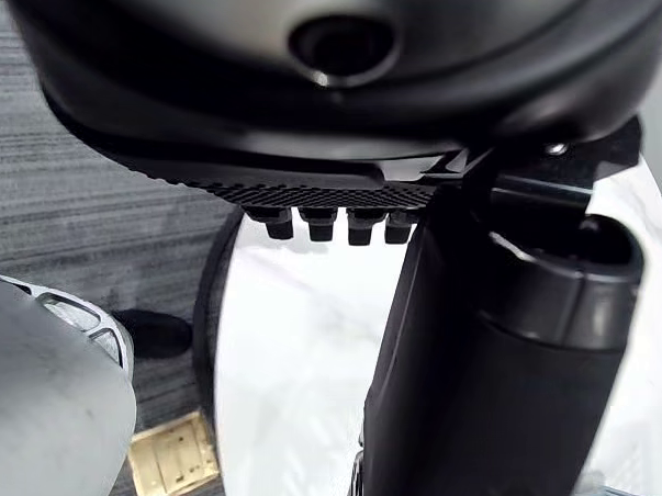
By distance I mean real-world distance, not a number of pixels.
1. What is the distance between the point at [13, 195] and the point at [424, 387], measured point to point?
73.3 cm
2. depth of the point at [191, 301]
59.9 cm
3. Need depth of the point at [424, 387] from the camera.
4.9 cm
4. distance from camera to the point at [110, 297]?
56.2 cm
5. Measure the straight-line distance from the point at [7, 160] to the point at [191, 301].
36.6 cm
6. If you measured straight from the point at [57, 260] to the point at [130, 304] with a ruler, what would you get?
13.1 cm
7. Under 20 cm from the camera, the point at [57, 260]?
No
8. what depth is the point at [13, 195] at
54.7 cm
